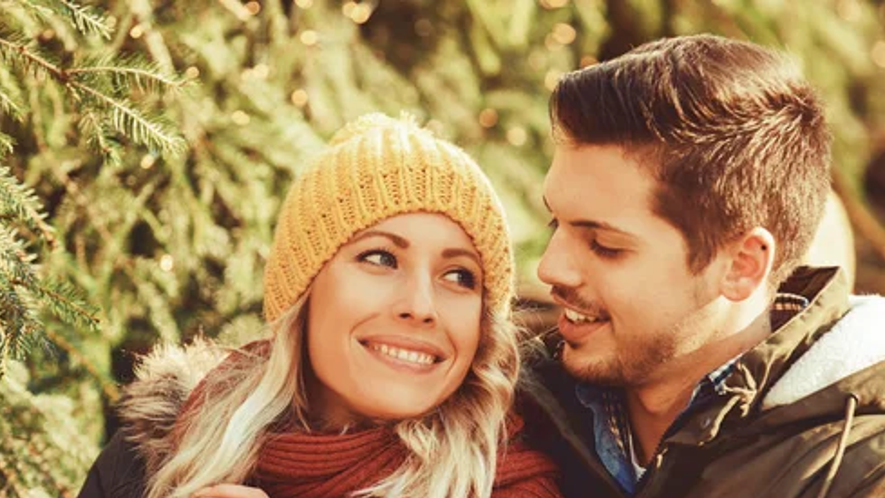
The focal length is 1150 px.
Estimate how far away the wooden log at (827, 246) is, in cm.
438.7
